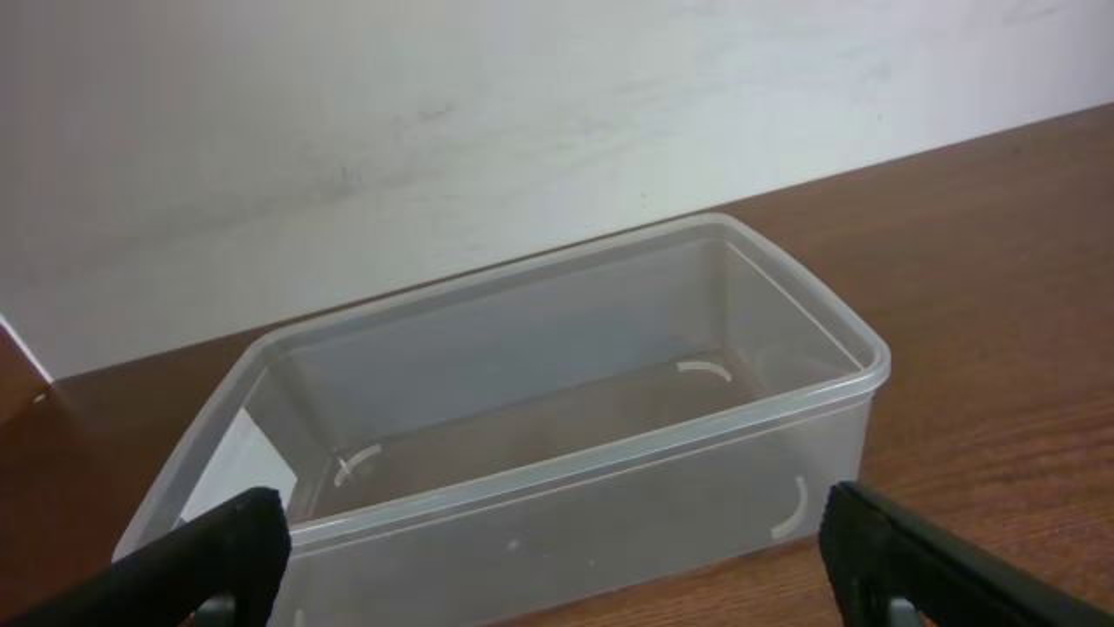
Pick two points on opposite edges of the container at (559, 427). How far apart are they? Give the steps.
Actual size ≈ 31.7 cm
Edge pixels: (119, 544), (881, 341)
Apparent size = sqrt((881 - 119)^2 + (544 - 341)^2) = 789 px
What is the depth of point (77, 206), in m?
0.557
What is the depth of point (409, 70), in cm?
53.3
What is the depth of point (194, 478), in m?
0.271
